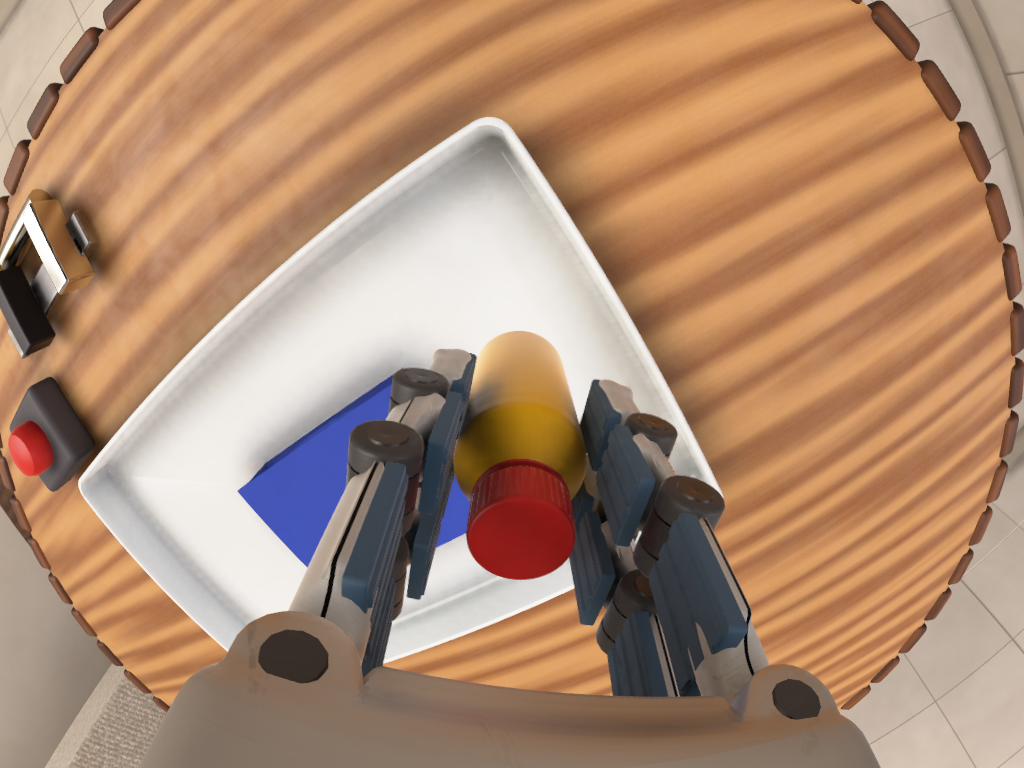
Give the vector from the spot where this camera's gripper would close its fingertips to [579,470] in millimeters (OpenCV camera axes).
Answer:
(17, 2, -8)

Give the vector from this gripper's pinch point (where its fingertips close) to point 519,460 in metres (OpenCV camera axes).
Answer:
(-0.001, -0.004, -0.025)

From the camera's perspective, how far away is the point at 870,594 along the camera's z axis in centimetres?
43.0

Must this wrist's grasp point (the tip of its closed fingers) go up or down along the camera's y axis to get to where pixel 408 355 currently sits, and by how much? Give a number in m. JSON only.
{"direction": "up", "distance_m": 0.042}

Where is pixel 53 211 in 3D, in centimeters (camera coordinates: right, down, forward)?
(-37.9, -14.2, 26.7)

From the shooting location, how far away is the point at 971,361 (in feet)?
1.09

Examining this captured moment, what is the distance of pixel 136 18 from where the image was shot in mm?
238

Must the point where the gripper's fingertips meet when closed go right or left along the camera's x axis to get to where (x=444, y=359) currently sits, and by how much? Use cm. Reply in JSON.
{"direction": "left", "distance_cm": 2.2}

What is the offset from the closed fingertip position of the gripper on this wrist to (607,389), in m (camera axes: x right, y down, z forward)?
(0.027, -0.021, 0.002)

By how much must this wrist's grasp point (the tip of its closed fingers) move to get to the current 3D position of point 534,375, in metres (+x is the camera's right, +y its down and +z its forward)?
(0.005, -0.026, 0.014)

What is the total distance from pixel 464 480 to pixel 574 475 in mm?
31

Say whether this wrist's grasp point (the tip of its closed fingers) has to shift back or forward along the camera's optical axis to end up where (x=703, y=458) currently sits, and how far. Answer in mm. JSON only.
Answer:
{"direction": "forward", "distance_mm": 161}

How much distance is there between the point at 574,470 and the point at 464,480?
3.1 cm

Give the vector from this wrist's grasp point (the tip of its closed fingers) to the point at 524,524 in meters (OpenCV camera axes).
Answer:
(0.000, 0.009, -0.038)

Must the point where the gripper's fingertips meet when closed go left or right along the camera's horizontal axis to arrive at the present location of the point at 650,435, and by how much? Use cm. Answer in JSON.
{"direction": "right", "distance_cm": 3.3}

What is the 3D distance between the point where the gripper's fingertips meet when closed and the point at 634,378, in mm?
209

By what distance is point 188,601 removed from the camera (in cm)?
38.5

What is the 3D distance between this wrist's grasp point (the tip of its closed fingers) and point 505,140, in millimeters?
206

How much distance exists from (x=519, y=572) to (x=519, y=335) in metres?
0.11

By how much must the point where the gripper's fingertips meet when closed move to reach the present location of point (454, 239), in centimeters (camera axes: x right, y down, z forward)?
(-3.9, -11.5, 15.9)
